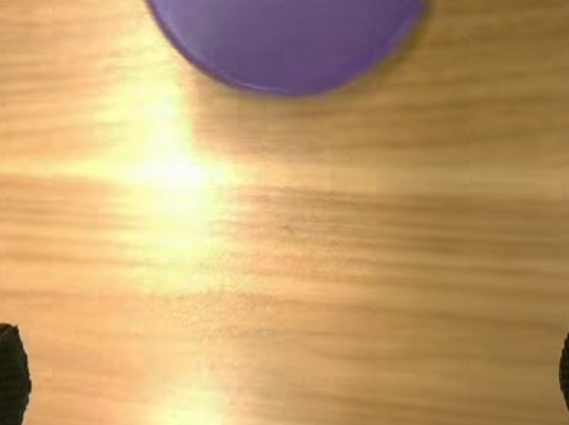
In camera coordinates, point (517, 153) has a depth of 173 mm.
Relative to the camera, point (235, 97) sits at a depth of 169 mm.
In this image, the depth of point (215, 190) is roughly 182 mm.
Along the optical axis, point (158, 298) is offset behind point (530, 16) by 45 mm.
Point (313, 70) lies at roughly 147 mm from the camera.
Point (320, 402) appears at a camera distance of 217 mm.
